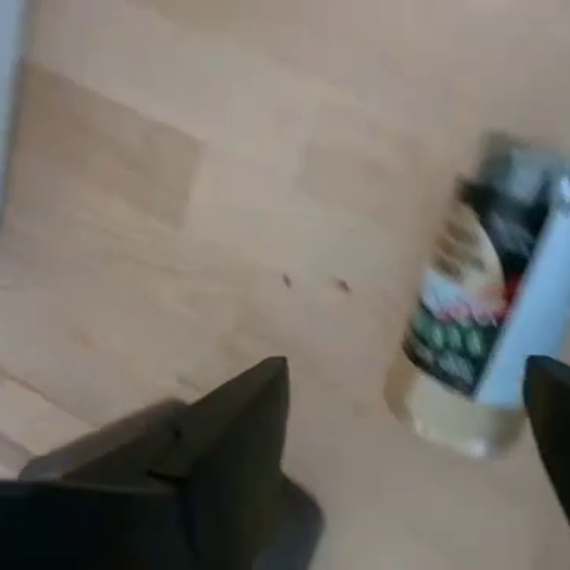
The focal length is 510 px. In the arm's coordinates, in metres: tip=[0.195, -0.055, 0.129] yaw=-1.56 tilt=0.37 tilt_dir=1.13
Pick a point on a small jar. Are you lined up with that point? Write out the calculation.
Small jar: pixel (504, 317)
Spot straight below the gripper: (456, 303)
Offset right in the image ≈ 0.016 m
Offset up in the image ≈ -0.004 m
Image right, in the arm's axes = (cos(yaw), sin(yaw)) = (cos(-1.56), sin(-1.56)) = (0.011, -1.000)
Image up, in the arm's axes = (-sin(yaw), cos(yaw)) = (1.000, 0.011)
Move = offset right * image right + offset up * image up = 0.016 * (0.011, -1.000) + (-0.004) * (1.000, 0.011) = (-0.004, -0.016) m
Goal = tip + move = (0.195, -0.055) + (-0.004, -0.016) = (0.191, -0.071) m
Distance to move = sqrt((-0.004)^2 + (-0.016)^2) = 0.016 m
Lined up (within 0.02 m)? 0.016 < 0.02, so yes
